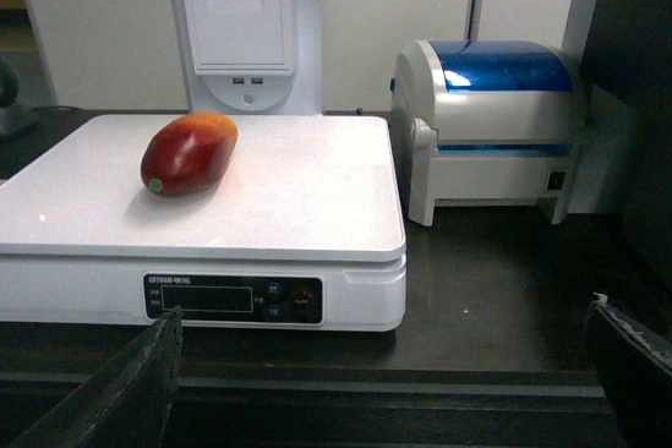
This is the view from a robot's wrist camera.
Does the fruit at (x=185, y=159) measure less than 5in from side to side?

Yes

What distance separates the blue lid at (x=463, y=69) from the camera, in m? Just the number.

0.489

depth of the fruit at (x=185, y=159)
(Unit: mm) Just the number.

381

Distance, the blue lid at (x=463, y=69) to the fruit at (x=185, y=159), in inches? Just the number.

11.2

